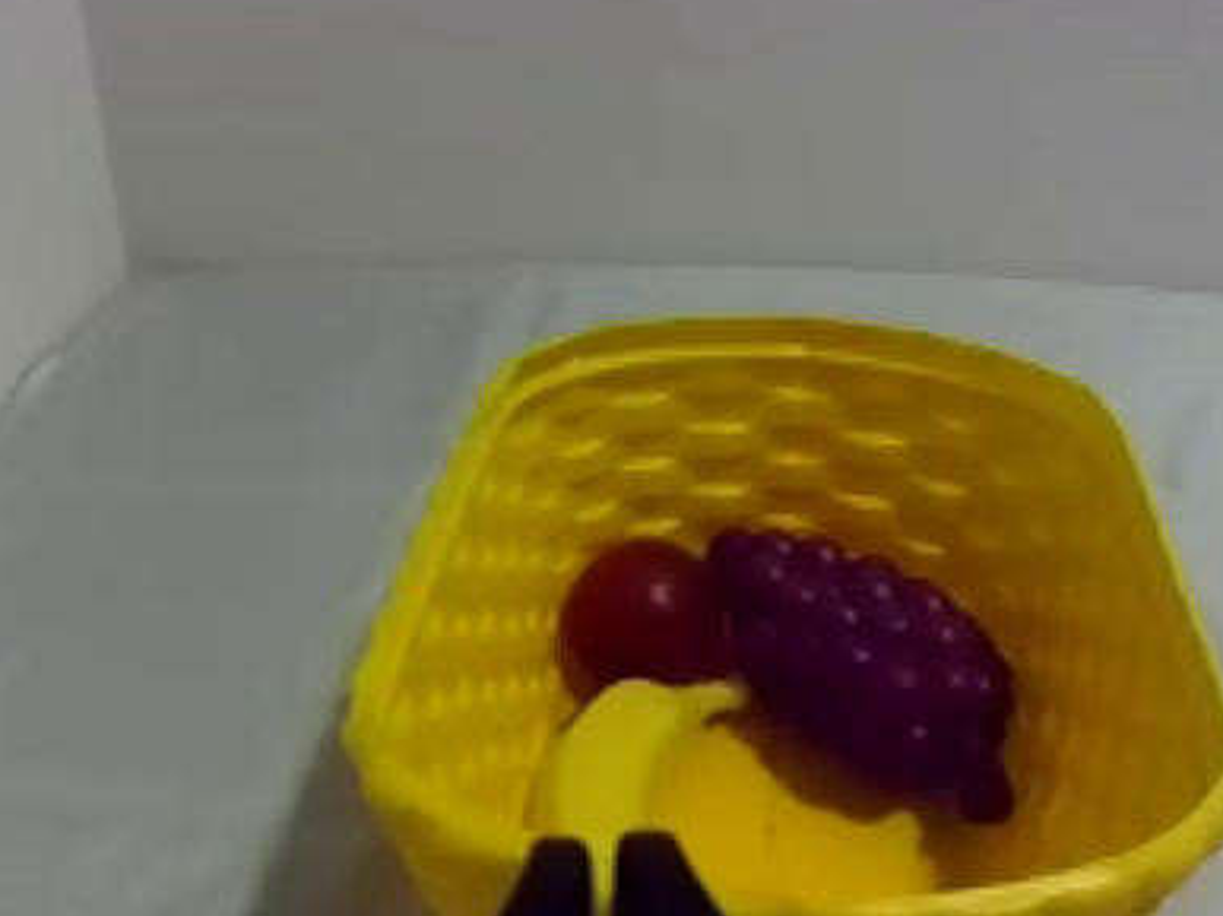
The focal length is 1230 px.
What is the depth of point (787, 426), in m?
0.396
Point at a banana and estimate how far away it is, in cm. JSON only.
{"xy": [613, 759], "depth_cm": 33.9}
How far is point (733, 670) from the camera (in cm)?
37.5
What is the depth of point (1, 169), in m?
0.570
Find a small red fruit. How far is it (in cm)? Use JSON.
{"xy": [635, 606], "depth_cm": 37.6}
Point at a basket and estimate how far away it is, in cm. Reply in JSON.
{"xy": [1091, 901], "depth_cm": 20.2}
